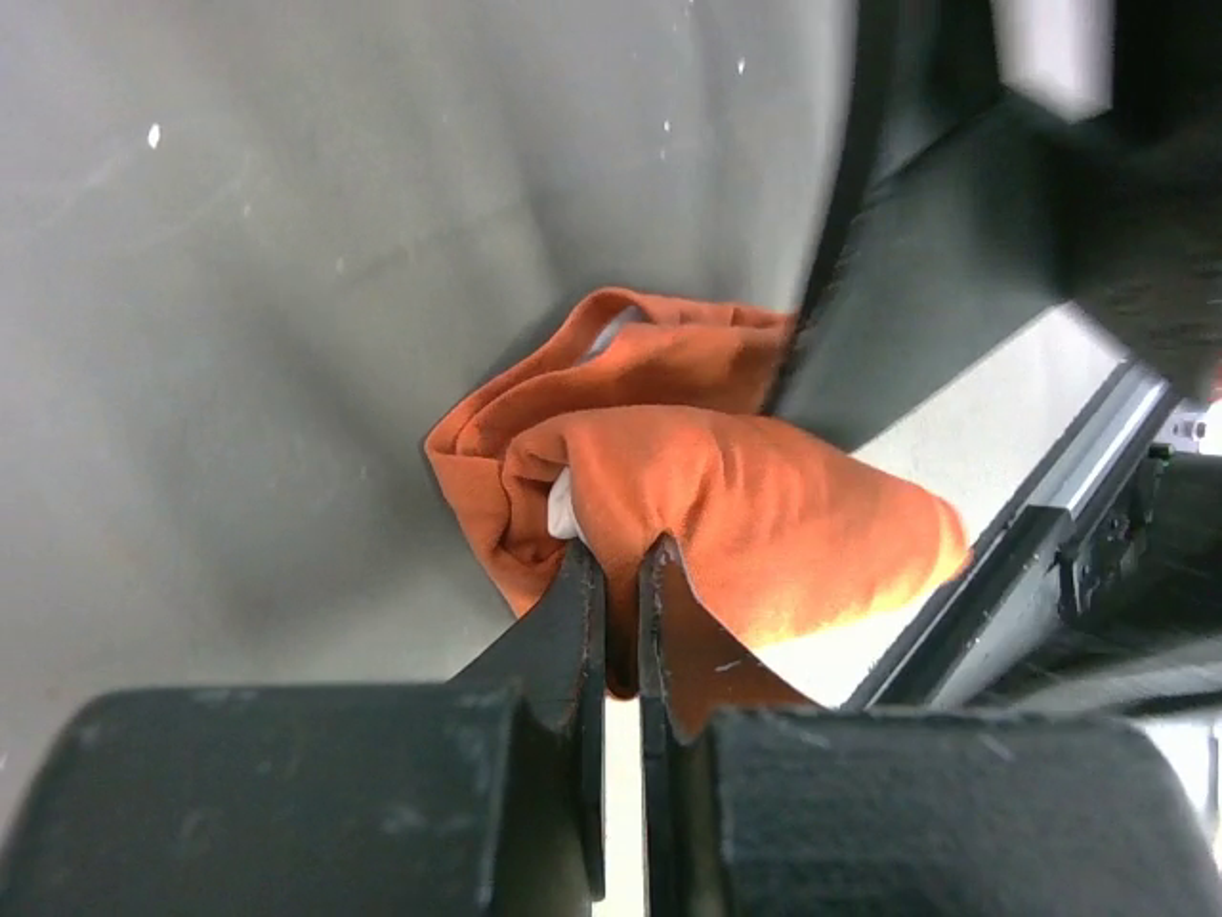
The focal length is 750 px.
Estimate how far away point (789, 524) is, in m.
0.143
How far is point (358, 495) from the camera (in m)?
0.132
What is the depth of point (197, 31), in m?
0.107
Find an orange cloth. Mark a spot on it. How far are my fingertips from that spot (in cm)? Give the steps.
Where the fingertips would meet: at (625, 556), depth: about 14.9 cm
Orange cloth: at (804, 539), depth: about 14.5 cm
Forward = object depth - fingertip depth = 14.5 - 14.9 = -0.4 cm
Right of the fingertips: about 3.5 cm
Down from the fingertips: about -0.4 cm
Straight-line distance = sqrt(forward^2 + right^2 + down^2) = sqrt((-0.4)^2 + 3.5^2 + (-0.4)^2) = 3.5 cm
